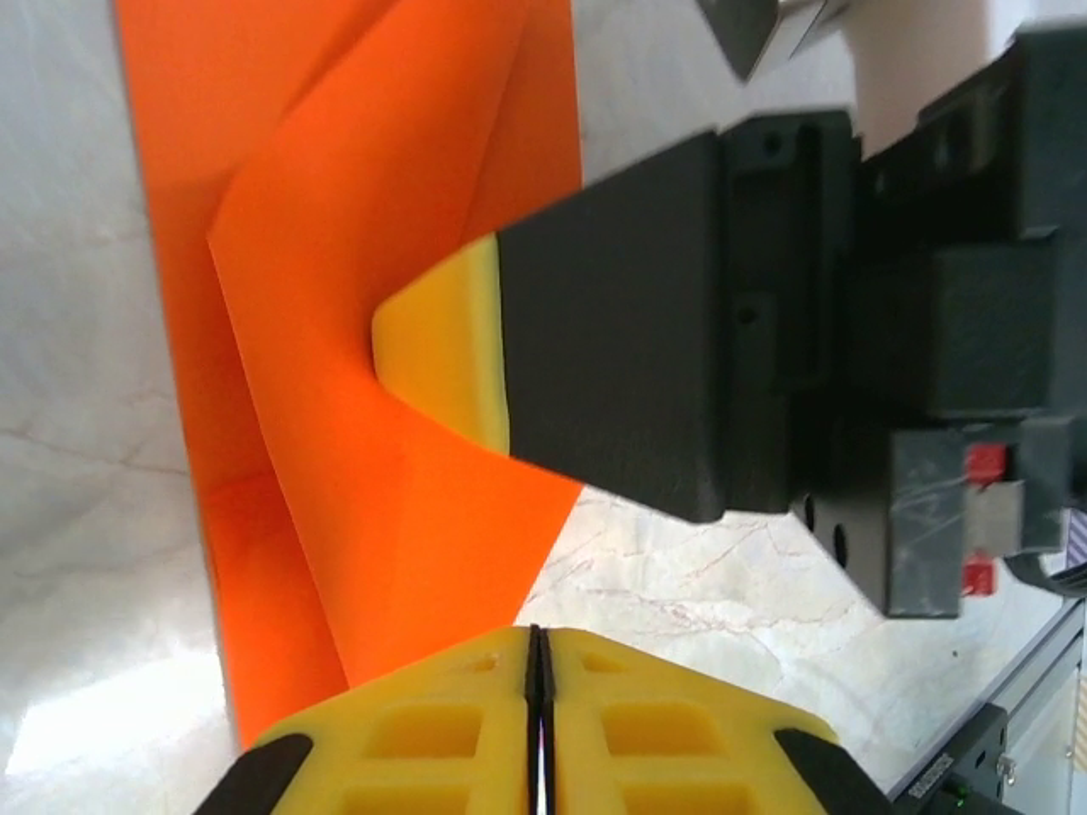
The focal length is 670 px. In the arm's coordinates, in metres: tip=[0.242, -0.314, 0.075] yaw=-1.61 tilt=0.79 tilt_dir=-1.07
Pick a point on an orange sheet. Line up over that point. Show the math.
Orange sheet: at (349, 136)
Where the gripper would land: (354, 566)
Gap right in the picture ≈ 0.001 m
Gap up in the picture ≈ 0.084 m
Picture right, in the arm's axes = (cos(yaw), sin(yaw)) = (cos(-1.61), sin(-1.61)) = (-0.039, -0.999)
Picture up, in the arm's axes = (-sin(yaw), cos(yaw)) = (0.999, -0.039)
Move = gap right × picture right + gap up × picture up = 0.001 × (-0.039, -0.999) + 0.084 × (0.999, -0.039) = (0.084, -0.004) m
Target = tip + move = (0.242, -0.314) + (0.084, -0.004) = (0.326, -0.318) m
Distance to move = √(0.084² + (-0.004)²) = 0.084 m
Lined up to begin with (within 0.02 m)? 0.084 ≥ 0.02, so no
